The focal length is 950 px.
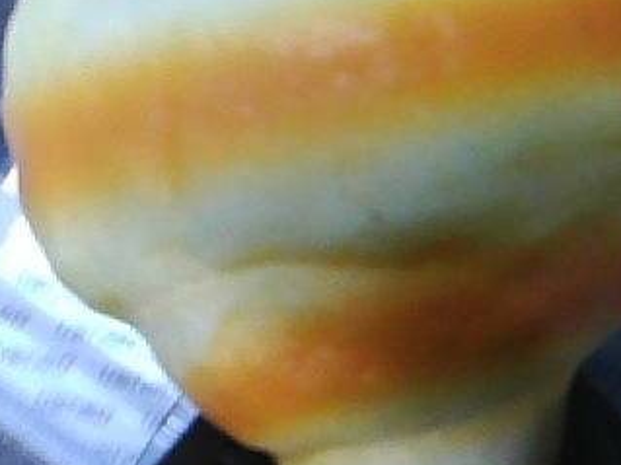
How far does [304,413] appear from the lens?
8.3 cm

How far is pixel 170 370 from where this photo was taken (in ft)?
0.307

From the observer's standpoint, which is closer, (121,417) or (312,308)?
(312,308)

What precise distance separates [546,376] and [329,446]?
0.021 m

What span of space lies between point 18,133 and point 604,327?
58 millimetres

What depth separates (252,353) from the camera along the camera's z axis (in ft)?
0.271

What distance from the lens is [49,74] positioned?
0.085 meters

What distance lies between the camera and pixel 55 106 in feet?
0.278

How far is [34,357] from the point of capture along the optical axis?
0.638 ft

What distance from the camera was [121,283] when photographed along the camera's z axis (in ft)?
0.290

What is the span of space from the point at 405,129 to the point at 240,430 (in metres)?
0.033

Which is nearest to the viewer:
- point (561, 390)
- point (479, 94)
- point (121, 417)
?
point (479, 94)

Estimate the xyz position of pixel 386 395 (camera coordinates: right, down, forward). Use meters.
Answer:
(0.007, 0.014, 0.082)

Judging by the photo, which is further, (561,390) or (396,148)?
(561,390)

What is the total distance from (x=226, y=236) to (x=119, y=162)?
0.011 meters

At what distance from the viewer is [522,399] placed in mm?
90

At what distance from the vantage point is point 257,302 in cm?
8.2

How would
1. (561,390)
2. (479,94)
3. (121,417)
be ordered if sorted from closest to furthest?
(479,94) → (561,390) → (121,417)

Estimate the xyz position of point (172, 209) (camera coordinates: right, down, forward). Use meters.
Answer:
(-0.011, -0.002, 0.081)

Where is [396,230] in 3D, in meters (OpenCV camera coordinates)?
(0.007, 0.000, 0.077)
